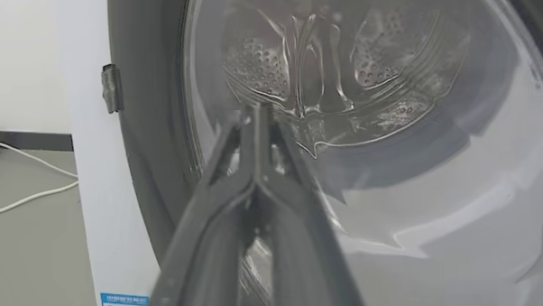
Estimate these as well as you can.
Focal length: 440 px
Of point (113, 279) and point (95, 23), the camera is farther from point (113, 279).
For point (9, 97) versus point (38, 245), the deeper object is point (9, 97).
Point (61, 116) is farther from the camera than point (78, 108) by 663 mm.
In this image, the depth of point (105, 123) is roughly 473 mm.
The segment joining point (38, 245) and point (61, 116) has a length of 371 mm.
